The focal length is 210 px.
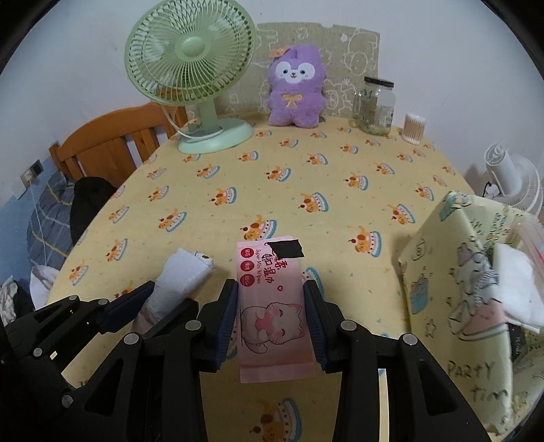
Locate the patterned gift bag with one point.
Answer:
(458, 272)

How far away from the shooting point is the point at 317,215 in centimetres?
23.8

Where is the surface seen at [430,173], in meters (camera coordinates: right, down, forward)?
(0.304, -0.113, 0.299)

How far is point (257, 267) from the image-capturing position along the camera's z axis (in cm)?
12.8

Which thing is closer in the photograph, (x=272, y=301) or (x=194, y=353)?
(x=194, y=353)

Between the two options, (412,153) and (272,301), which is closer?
(272,301)

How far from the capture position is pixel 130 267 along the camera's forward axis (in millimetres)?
201

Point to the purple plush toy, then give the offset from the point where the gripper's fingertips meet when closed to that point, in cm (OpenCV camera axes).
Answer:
[293, 91], offset (5.1, -34.6, 25.3)

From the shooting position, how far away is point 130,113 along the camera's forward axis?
1.660ft

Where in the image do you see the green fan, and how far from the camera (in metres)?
(190, 71), 0.231 metres

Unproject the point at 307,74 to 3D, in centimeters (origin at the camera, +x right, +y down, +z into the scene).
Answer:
(8.2, -35.2, 36.4)

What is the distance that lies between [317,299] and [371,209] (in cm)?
18.6

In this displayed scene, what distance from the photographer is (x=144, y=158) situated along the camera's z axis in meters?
0.645

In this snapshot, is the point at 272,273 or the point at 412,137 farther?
the point at 412,137

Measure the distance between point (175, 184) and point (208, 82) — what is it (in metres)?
0.180

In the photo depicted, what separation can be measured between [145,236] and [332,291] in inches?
8.89

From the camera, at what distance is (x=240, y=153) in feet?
1.179

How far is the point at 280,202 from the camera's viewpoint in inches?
10.12

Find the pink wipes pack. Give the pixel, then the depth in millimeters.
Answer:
(272, 306), 111 millimeters

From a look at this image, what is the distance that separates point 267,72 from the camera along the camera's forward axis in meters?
0.435

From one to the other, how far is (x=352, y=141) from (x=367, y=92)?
13.7cm
